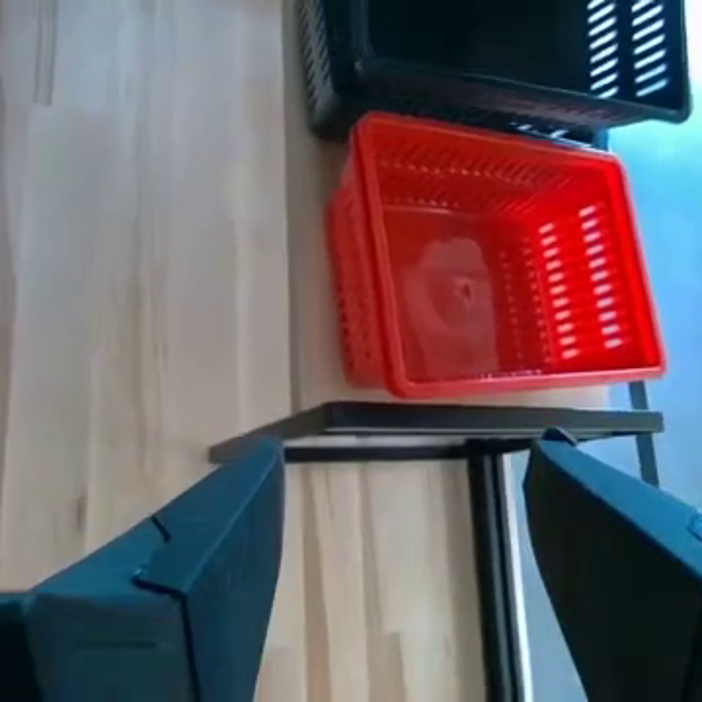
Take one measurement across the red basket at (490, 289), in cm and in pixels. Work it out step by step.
Actual span ≈ 15.5 cm
Edges: (331, 261), (635, 236)
Apparent span = √((635 − 331)² + (261 − 236)²) = 305 px
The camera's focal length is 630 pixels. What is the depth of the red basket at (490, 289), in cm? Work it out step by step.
Distance from the camera = focal length × actual span ÷ apparent span = 630 × 15.5 ÷ 305 = 32.0 cm
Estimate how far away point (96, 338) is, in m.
0.386
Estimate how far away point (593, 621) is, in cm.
8.1
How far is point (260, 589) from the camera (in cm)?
8.6
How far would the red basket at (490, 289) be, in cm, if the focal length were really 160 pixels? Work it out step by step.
Distance from the camera = focal length × actual span ÷ apparent span = 160 × 15.5 ÷ 305 = 8.1 cm
